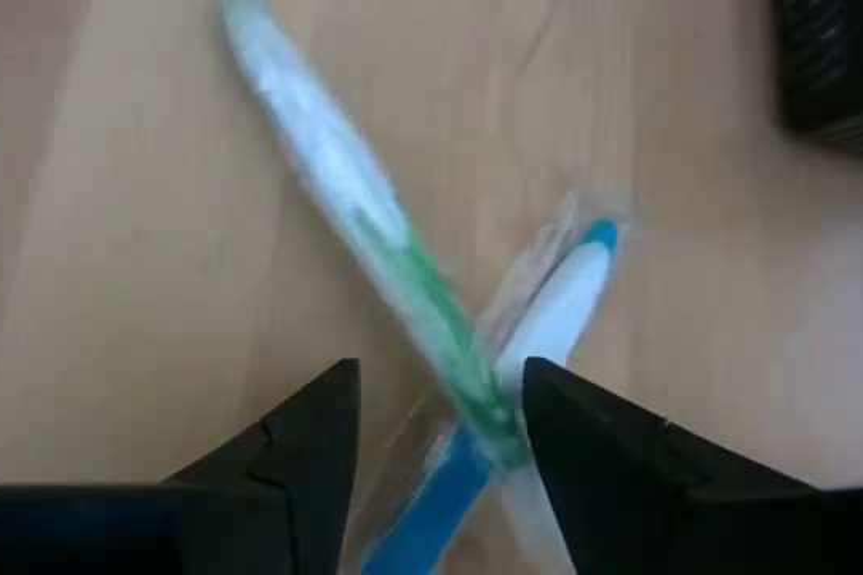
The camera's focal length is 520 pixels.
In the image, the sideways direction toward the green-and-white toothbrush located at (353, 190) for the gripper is left.
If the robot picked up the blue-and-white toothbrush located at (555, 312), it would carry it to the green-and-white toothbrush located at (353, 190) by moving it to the left in the frame.
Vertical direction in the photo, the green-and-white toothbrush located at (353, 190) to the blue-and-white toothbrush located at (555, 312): down.
